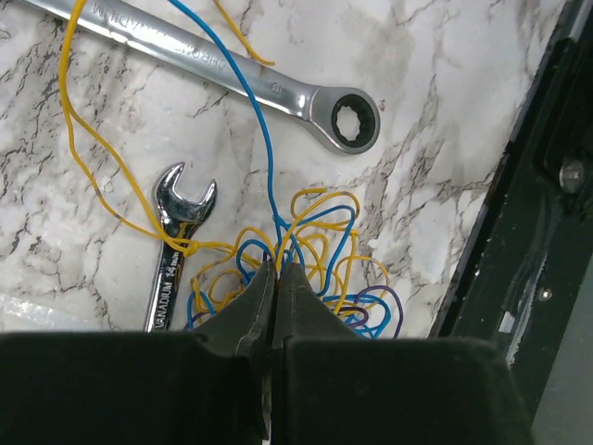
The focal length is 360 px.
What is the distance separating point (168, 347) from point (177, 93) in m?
0.162

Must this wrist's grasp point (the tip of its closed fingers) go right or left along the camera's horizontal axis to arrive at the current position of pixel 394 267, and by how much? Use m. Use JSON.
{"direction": "right", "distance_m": 0.067}

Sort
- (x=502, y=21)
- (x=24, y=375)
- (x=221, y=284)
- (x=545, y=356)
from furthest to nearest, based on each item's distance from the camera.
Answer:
(x=545, y=356) > (x=502, y=21) > (x=221, y=284) > (x=24, y=375)

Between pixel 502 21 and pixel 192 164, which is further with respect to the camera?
pixel 502 21

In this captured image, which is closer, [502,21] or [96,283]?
[96,283]

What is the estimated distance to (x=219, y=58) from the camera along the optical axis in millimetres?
170

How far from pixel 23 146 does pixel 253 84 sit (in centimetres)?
10.2

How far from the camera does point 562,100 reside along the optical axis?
0.280m

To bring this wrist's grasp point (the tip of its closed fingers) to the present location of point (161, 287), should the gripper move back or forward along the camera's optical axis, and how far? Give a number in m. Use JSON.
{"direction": "forward", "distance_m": 0.021}

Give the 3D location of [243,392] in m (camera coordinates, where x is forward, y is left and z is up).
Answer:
(0.053, 0.008, -0.024)

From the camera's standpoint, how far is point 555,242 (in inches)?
11.57

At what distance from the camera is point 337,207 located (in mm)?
210

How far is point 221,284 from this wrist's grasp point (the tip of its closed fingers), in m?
0.050

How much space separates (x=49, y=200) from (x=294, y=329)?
131 millimetres

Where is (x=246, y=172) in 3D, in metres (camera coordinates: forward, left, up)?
(0.186, 0.027, 0.028)

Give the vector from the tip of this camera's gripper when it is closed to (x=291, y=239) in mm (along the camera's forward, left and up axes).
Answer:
(48, -2, 12)

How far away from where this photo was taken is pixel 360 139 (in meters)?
0.204

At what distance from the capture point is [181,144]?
17.2 cm

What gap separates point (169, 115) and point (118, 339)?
0.156m

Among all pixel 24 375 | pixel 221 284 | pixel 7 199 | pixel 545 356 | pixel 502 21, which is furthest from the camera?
pixel 545 356

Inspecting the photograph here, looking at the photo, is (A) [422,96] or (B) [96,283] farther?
(A) [422,96]

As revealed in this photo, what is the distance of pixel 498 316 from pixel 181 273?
238 millimetres

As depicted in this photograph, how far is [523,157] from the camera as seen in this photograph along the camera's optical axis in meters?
0.272

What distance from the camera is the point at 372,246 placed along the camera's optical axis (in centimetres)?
22.2

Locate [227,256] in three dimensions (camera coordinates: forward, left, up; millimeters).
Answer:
(185, 36, -15)

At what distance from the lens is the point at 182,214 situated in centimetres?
17.1

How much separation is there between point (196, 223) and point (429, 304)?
0.538 ft
